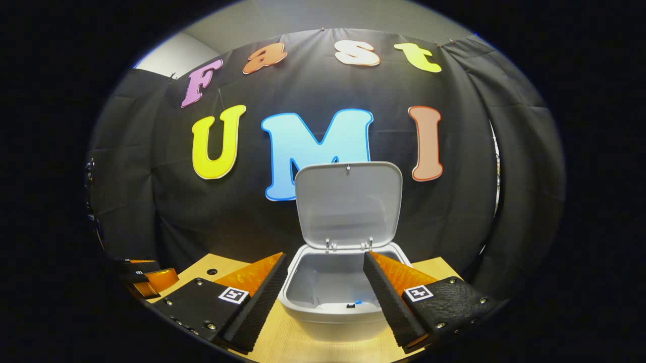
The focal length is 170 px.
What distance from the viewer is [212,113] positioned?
462 mm

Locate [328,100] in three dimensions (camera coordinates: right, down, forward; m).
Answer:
(0.013, -0.297, 0.430)

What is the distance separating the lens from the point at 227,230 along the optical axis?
1.723 feet

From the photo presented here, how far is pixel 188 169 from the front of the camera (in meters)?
0.485

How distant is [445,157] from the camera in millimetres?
438

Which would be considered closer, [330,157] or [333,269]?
[333,269]

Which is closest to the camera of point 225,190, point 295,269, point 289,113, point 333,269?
point 295,269

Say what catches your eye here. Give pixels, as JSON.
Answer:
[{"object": "bin", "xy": [332, 297]}]

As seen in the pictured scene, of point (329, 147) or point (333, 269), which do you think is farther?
point (329, 147)

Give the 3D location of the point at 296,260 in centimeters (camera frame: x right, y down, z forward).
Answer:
(-5.2, 15.6, 26.7)

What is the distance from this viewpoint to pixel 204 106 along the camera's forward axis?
462 millimetres

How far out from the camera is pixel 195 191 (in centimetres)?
49.9

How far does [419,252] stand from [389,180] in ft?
1.599

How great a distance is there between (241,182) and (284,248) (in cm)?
29.6

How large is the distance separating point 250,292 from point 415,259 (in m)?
0.665

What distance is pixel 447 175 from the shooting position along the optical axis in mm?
450

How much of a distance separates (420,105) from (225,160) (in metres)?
0.698

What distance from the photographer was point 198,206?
511 mm
